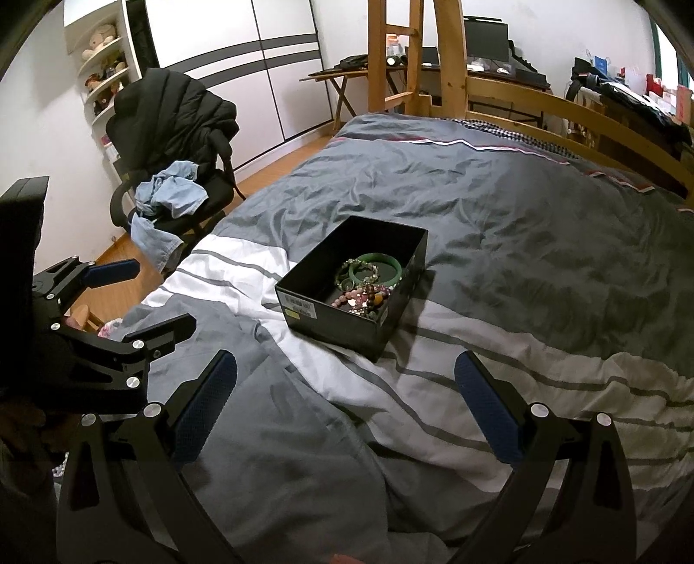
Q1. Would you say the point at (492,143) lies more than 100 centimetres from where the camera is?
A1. no

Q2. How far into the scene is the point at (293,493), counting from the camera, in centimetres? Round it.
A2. 12 centimetres

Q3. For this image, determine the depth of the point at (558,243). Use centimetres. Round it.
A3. 35 centimetres

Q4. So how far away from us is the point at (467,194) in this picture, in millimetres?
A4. 438 millimetres

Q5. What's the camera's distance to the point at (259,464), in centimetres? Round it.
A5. 12 centimetres

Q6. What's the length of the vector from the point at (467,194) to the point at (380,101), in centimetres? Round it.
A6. 48 centimetres

